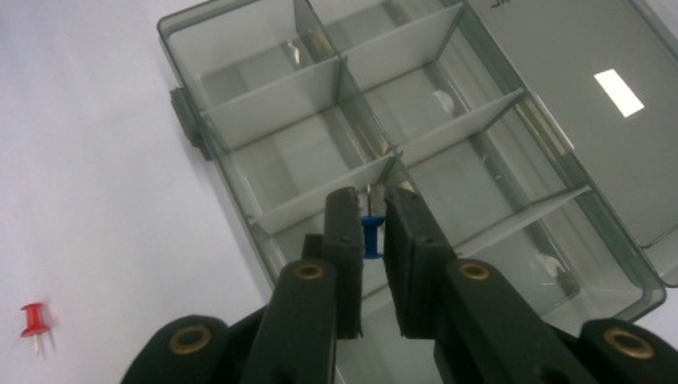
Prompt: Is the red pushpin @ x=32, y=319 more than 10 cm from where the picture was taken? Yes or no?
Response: Yes.

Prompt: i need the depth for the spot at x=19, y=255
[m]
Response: 0.162 m, roughly.

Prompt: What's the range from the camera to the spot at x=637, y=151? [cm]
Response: Somewhere near 19.0 cm.

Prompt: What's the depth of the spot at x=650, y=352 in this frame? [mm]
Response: It's about 50 mm away.

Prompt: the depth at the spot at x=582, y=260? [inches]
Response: Close to 6.8 in.

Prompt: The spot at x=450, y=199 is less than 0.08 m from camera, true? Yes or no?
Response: No.

